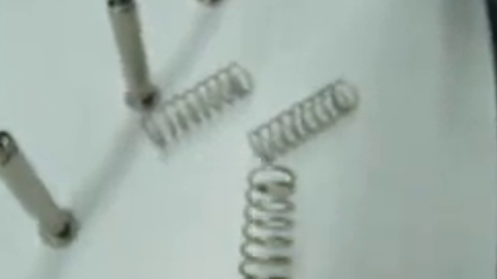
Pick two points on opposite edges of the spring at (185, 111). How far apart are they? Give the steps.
True size ≈ 5.8 cm
Edges: (147, 137), (245, 72)
Apparent size = √((245 - 147)² + (137 - 72)²) = 118 px
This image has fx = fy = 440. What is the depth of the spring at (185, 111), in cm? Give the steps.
Distance from the camera = focal length · true size / apparent size = 440 · 5.8 / 118 = 21.6 cm
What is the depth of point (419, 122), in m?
0.200
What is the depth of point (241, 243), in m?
0.160
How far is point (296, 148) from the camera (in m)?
0.189
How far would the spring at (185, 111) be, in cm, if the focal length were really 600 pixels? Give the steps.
Distance from the camera = focal length · true size / apparent size = 600 · 5.8 / 118 = 29.5 cm
